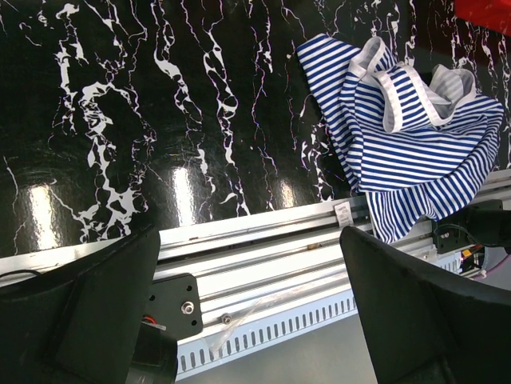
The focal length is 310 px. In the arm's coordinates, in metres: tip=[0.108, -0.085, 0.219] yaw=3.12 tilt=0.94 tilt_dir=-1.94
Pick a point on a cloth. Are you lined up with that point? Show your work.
Cloth: pixel (416, 144)
Where the gripper would land if lowered straight down: (171, 211)
Error right in the picture ≈ 0.325 m
Error up in the picture ≈ 0.094 m
Picture right, in the arm's axes = (cos(yaw), sin(yaw)) = (cos(3.12), sin(3.12)) = (-1.000, 0.022)
Picture up, in the arm's axes = (-sin(yaw), cos(yaw)) = (-0.022, -1.000)
Move = error right × picture right + error up × picture up = 0.325 × (-1.000, 0.022) + 0.094 × (-0.022, -1.000) = (-0.327, -0.087) m
Target = tip + move = (0.108, -0.085) + (-0.327, -0.087) = (-0.219, -0.172) m
Length of the move = √((-0.327)² + (-0.087)²) = 0.338 m
Lined up (within 0.02 m)? 0.338 ≥ 0.02, so no
